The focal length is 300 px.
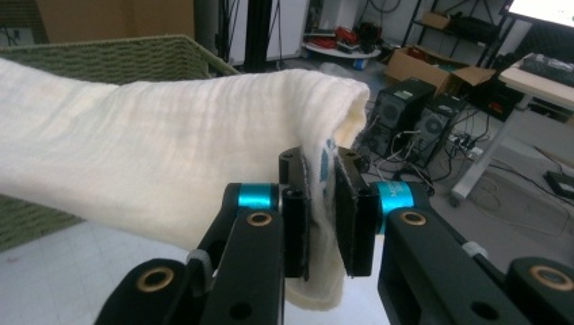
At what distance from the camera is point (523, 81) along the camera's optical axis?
1061 millimetres

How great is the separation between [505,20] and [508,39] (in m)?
0.248

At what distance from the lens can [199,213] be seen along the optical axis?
0.151 m

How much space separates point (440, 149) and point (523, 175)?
58.1 centimetres

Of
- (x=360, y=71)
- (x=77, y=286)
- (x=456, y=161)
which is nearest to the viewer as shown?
(x=77, y=286)

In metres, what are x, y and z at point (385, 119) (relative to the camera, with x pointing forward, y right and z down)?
(1.606, 0.538, -0.230)

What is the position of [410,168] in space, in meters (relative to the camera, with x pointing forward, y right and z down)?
(1.631, 0.689, 0.037)

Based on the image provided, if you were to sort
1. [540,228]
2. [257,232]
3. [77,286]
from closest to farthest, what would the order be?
[257,232] → [77,286] → [540,228]

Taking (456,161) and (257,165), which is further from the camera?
(456,161)

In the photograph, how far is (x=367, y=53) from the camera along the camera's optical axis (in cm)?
285.2

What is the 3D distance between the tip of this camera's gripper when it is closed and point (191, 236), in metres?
0.076

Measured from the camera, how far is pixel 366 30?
304.7cm

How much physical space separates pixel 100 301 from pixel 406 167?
1.605 meters

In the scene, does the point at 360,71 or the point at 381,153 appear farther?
the point at 360,71

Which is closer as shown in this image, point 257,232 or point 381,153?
point 257,232

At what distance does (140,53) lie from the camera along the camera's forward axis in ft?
1.726

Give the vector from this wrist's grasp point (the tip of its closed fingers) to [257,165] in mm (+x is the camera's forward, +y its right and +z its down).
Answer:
(34, -23, -5)

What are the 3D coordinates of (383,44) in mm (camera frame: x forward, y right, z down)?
(3052, 1011, -1228)

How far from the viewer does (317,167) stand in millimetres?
97

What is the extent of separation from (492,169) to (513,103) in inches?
34.92

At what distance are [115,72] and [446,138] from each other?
165.3 centimetres

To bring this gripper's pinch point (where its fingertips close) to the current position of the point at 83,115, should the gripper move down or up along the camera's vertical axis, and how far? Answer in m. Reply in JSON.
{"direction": "up", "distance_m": 0.032}

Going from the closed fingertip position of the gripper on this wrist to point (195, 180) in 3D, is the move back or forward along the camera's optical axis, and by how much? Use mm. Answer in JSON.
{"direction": "forward", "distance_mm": 40}

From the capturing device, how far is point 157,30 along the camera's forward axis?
1.736 m

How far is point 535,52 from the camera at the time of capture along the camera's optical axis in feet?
7.357

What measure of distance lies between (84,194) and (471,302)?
16.2 centimetres

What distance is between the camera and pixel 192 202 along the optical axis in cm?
15.1
